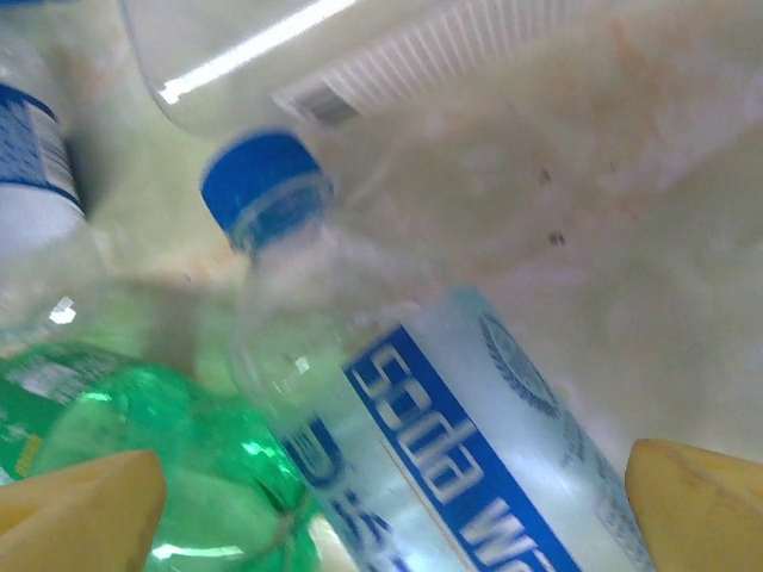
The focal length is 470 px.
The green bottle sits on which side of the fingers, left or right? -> left
